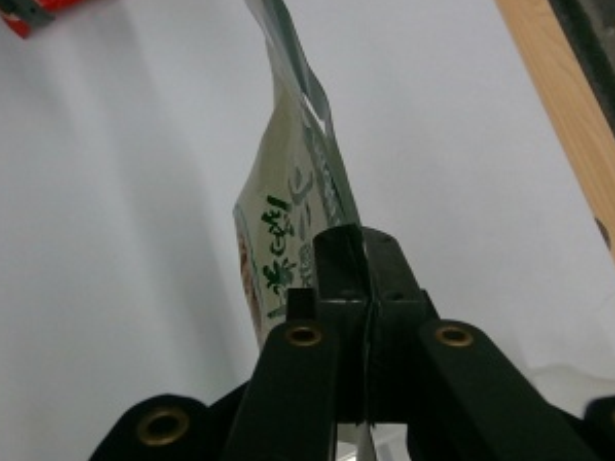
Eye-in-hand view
Where along the depth axis is the spot at pixel column 138, row 161, counting from the camera?
[A] 332 millimetres [B] 689 millimetres [C] 1429 millimetres [D] 2964 millimetres
[A] 332 millimetres
What's farther from the viewpoint: the glossy green pouch at column 293, row 208 or the spot at pixel column 132, row 371?
[A] the spot at pixel column 132, row 371 [B] the glossy green pouch at column 293, row 208
[A] the spot at pixel column 132, row 371
between the spot at pixel column 583, row 287 and the spot at pixel column 56, row 231 which is further from camera
[A] the spot at pixel column 583, row 287 [B] the spot at pixel column 56, row 231
[A] the spot at pixel column 583, row 287
Work out how far the spot at pixel column 200, row 108 is from the camera's viewpoint.
[A] 697 millimetres [B] 352 millimetres
[B] 352 millimetres
